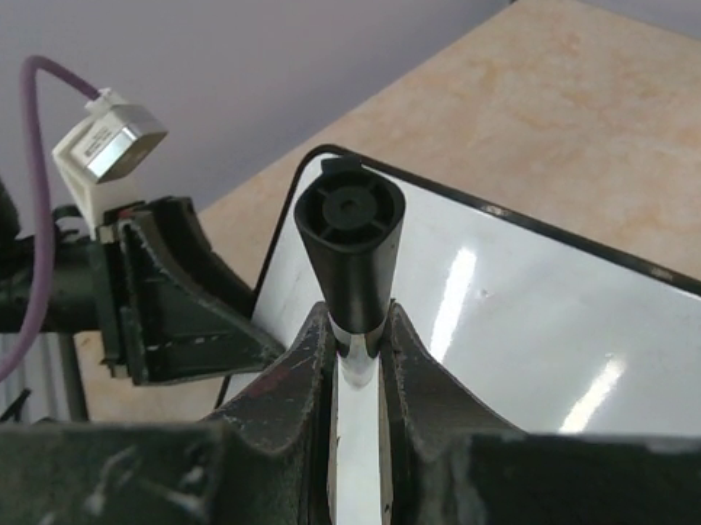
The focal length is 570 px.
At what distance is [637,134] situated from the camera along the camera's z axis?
0.505 m

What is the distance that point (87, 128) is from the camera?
0.324 meters

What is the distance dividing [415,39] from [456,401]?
2.392 ft

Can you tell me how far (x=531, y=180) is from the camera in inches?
20.47

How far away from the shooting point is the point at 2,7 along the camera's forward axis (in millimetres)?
528

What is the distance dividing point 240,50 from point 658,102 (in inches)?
17.63

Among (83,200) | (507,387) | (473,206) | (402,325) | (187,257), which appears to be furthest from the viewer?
(187,257)

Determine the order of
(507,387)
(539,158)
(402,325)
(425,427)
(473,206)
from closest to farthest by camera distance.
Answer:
(425,427)
(402,325)
(507,387)
(473,206)
(539,158)

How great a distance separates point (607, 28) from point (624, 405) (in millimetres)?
534

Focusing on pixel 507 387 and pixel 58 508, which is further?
pixel 507 387

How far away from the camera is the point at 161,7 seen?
0.586 m

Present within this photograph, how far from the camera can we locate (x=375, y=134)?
2.126ft

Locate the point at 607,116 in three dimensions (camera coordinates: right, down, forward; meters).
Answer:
(0.249, -0.141, 0.532)

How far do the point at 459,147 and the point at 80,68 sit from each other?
398 mm

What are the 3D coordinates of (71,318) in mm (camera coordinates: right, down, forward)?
(-168, 33, 351)

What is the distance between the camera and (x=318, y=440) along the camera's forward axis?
0.088 metres

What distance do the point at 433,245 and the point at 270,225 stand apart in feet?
1.160

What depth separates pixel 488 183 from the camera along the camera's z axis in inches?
21.17

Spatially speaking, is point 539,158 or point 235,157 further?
point 235,157

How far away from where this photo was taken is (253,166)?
0.739 meters

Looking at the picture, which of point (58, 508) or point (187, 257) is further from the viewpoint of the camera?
point (187, 257)

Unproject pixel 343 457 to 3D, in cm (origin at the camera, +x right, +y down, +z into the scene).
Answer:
(-0.4, 10.7, 31.7)
